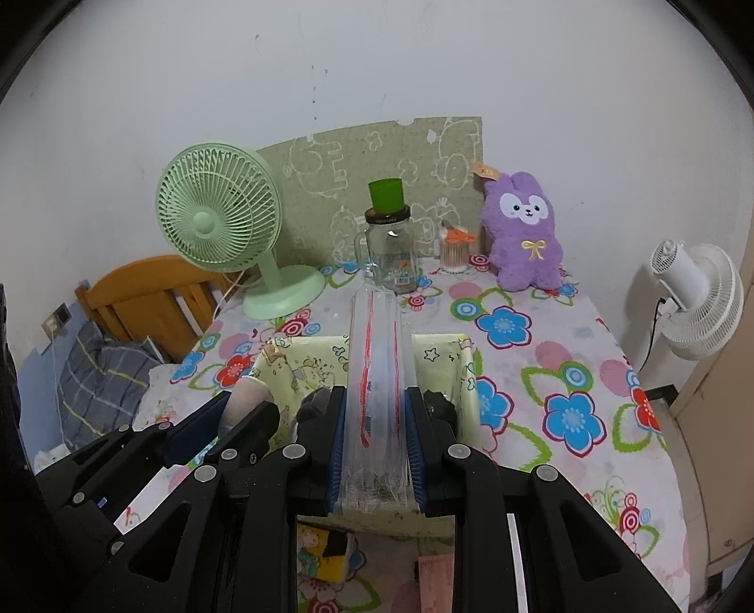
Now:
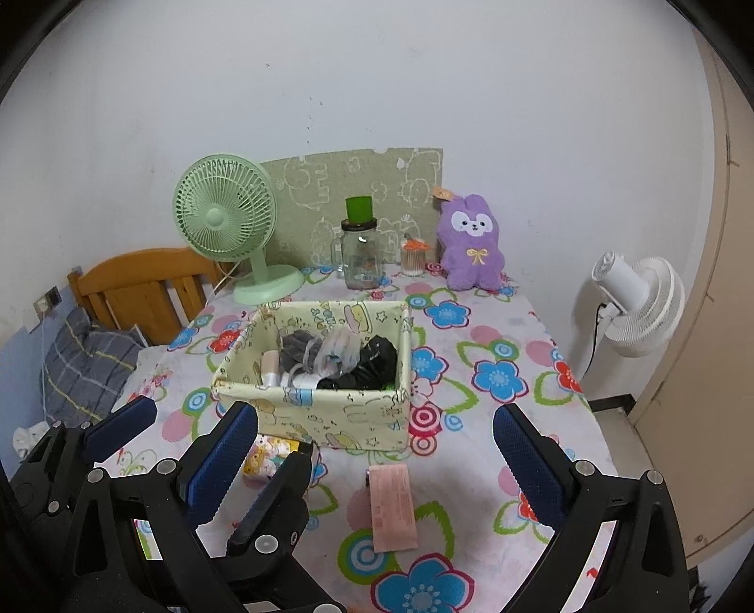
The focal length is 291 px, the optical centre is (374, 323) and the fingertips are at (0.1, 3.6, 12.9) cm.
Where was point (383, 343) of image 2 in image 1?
[439, 401]
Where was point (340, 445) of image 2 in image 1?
[382, 532]
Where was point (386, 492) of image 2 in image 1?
[440, 590]
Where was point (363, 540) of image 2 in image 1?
out of view
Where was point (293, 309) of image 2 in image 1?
[309, 346]
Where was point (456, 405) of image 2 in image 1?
[526, 464]
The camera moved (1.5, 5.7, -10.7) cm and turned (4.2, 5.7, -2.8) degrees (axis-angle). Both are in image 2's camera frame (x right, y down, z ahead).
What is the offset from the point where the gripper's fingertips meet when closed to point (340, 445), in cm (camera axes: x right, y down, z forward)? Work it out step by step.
In image 1: (382, 532)
Lens distortion: too large to triangulate
Depth by eye ~ 28.6 cm
Right of the camera ~ -3.6 cm
Down from the camera ~ 12.9 cm
Offset = (right, down, depth) - fingertips = (-3.6, 12.9, 28.6) - (0.1, 3.6, 12.9) = (-3.7, 9.3, 15.7) cm
Between the fingers? no
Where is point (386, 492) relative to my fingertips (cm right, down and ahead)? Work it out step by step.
In image 1: (440, 590)
Lens distortion: too large to triangulate
Depth by eye ~ 24.5 cm
Right of the camera ~ 1.1 cm
Down from the camera ~ 16.3 cm
Offset = (right, down, depth) - fingertips = (1.1, 16.3, 24.5) - (0.1, 3.6, 12.9) = (1.0, 12.7, 11.6) cm
Between the fingers? no
